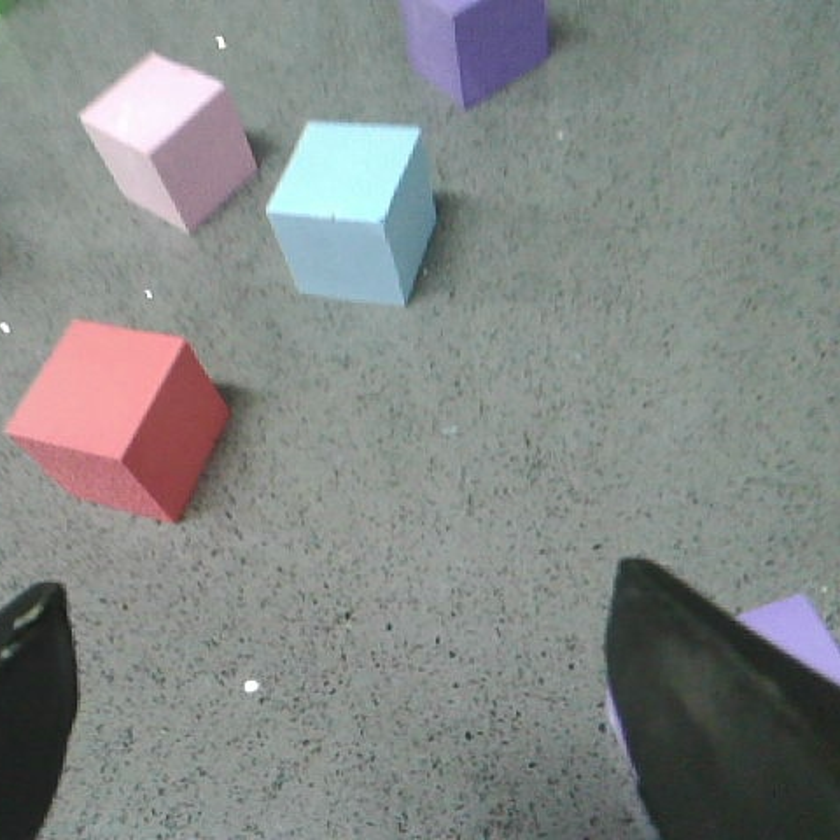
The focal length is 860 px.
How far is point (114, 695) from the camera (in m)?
0.35
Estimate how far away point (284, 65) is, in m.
0.57
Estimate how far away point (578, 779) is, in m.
0.30
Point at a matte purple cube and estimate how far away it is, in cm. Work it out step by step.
Position in the image: (468, 44)
Opposite edges: (408, 54), (548, 54)
Apparent size = 548 − 408 = 140 px
Physical size ≈ 8.1 cm
Depth = focal length × physical size / apparent size = 860 × 8.1 / 140 = 49.8 cm
